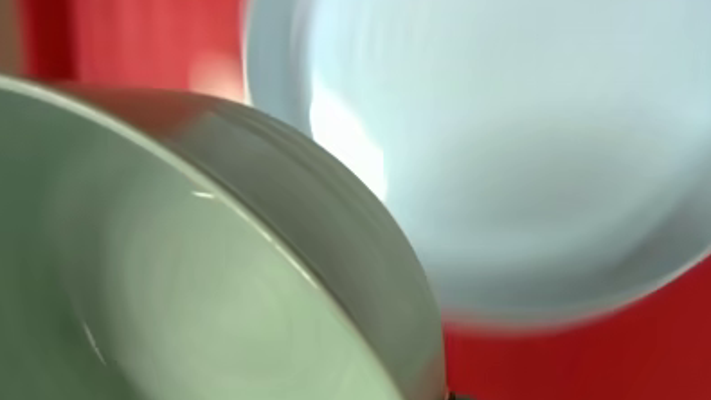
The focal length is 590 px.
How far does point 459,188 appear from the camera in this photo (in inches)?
8.06

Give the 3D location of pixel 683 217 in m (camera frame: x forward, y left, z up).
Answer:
(0.171, -0.103, -0.005)

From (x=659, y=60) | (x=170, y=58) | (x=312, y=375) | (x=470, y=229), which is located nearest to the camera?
(x=312, y=375)

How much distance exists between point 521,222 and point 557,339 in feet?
0.141

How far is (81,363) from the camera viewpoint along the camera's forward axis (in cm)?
14.5

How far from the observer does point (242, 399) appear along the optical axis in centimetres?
13.7

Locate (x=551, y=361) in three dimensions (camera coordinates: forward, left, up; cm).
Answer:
(19.6, -6.9, -5.7)

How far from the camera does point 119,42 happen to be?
0.263m

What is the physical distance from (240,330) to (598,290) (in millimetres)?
111

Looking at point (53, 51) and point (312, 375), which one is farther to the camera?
point (53, 51)

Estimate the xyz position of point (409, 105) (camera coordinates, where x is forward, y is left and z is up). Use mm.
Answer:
(211, -20, 34)

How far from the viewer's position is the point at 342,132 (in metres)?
0.220

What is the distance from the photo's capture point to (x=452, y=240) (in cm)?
20.6

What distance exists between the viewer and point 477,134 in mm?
202

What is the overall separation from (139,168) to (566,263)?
0.133 m

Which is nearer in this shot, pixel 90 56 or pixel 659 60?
pixel 659 60

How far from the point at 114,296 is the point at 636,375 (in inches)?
6.31

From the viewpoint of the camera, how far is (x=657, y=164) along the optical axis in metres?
0.178

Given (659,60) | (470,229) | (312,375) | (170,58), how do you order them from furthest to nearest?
(170,58) → (470,229) → (659,60) → (312,375)

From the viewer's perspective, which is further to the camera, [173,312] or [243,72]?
[243,72]

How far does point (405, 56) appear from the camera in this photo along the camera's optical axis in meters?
0.210

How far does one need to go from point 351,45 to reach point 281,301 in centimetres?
12.0

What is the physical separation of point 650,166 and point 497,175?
0.166 feet
